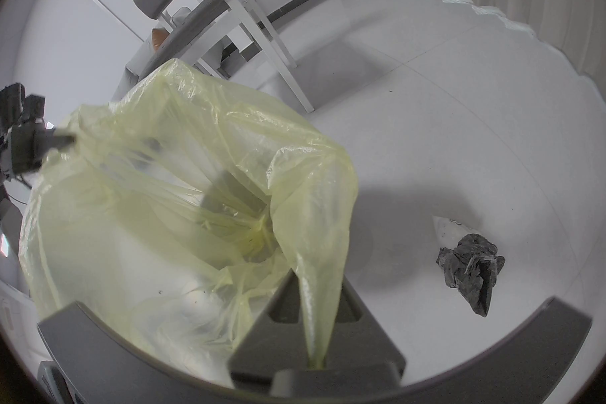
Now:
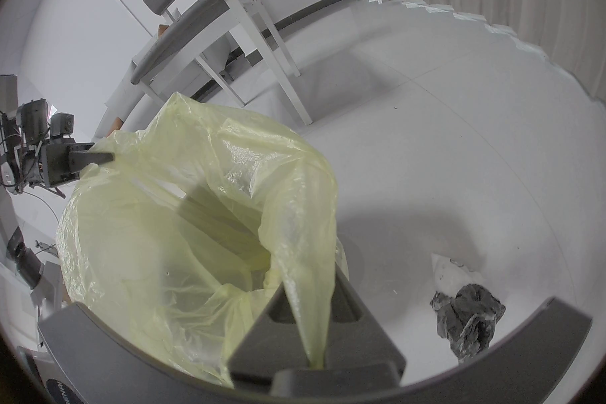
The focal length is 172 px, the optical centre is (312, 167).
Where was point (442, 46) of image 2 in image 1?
[431, 30]
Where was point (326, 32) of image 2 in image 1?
[318, 23]
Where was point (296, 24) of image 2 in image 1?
[287, 16]
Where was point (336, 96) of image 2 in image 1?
[334, 84]
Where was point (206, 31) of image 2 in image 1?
[210, 32]
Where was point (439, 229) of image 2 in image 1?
[437, 195]
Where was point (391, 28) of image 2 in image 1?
[381, 14]
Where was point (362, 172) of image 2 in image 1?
[364, 150]
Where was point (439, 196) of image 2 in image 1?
[435, 166]
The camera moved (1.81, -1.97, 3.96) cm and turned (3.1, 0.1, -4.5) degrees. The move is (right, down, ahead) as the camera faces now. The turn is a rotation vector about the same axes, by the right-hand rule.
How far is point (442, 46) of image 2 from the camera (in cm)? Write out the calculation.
Match in image 1: (431, 30)
Lens distortion: too large to triangulate
Depth by eye ≈ 49.3 cm
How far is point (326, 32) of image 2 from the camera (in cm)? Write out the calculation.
Match in image 1: (318, 23)
Lens distortion: too large to triangulate
Depth by eye ≈ 96.9 cm
